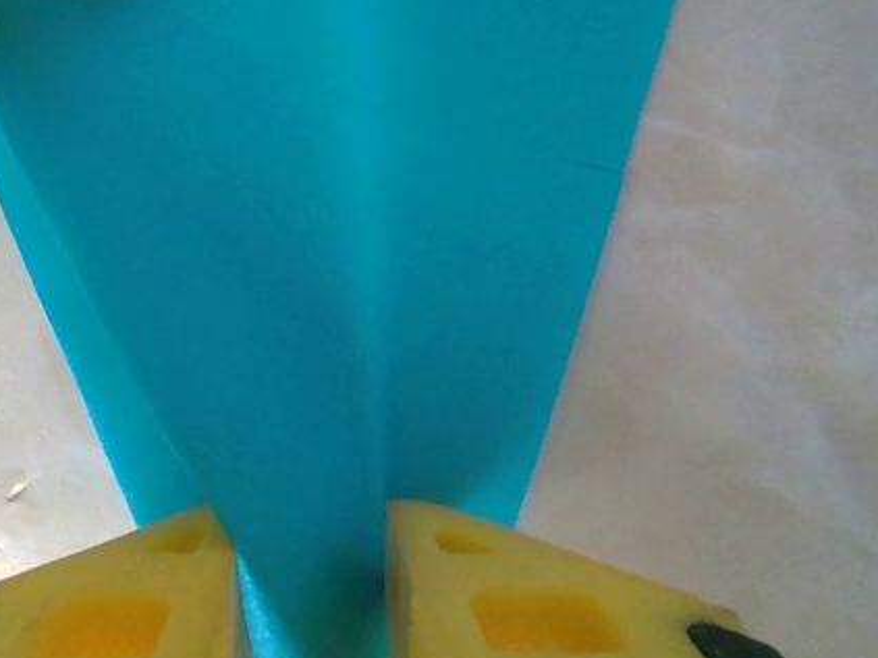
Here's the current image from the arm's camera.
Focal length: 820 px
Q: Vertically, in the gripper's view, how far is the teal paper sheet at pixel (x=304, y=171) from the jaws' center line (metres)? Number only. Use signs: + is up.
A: 0.035
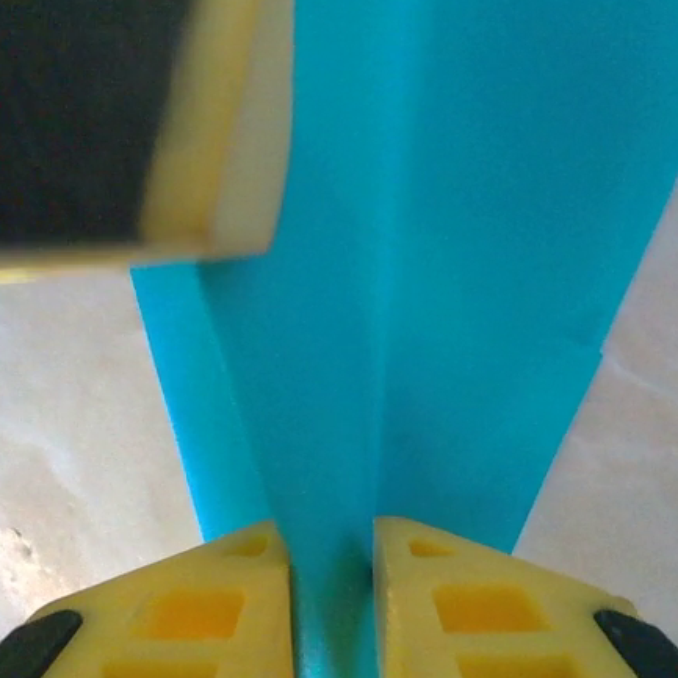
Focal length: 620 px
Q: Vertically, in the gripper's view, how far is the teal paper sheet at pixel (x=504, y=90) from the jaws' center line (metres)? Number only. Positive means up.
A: 0.061
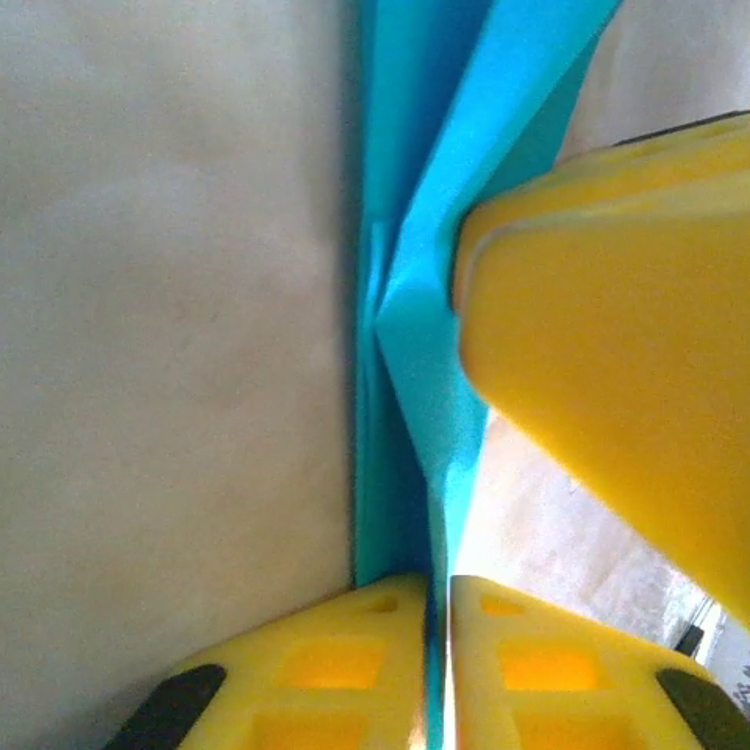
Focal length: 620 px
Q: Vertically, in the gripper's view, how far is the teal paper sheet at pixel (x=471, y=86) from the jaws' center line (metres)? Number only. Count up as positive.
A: 0.071
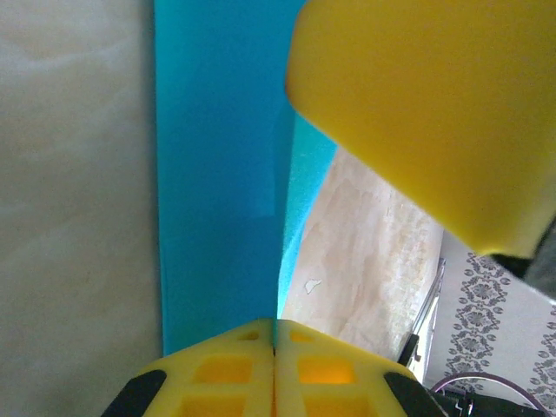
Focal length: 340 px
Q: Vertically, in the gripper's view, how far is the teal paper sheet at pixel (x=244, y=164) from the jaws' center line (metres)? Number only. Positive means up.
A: 0.046
